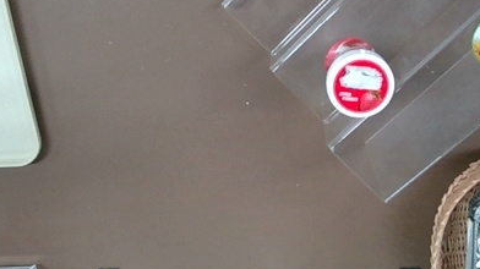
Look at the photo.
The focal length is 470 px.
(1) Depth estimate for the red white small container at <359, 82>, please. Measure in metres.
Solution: 0.379 meters
